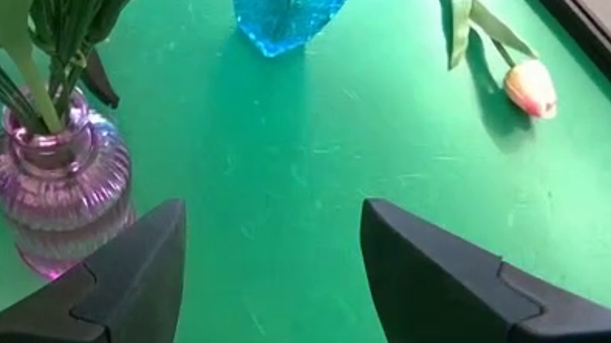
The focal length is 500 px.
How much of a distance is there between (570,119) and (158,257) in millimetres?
430

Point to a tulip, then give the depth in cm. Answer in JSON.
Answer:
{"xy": [528, 85], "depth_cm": 39.9}

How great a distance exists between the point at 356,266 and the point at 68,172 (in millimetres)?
191

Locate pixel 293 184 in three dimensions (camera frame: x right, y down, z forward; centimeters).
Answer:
(-0.9, 0.8, 33.1)

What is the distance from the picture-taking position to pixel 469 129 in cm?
39.8

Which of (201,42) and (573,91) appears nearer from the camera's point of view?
(201,42)

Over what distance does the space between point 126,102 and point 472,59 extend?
0.286 meters

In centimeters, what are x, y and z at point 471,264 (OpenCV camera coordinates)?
(2.4, 1.4, 7.9)

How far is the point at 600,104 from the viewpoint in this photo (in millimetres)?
451

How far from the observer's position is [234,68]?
1.185ft

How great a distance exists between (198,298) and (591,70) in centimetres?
39.6

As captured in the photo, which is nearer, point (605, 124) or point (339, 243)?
point (339, 243)

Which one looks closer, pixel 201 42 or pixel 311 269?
pixel 311 269

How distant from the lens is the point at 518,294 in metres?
0.071

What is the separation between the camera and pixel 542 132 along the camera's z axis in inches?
16.40

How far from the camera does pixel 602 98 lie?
0.455 m

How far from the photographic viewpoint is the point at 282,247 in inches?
12.15

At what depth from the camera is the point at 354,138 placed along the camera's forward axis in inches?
14.27
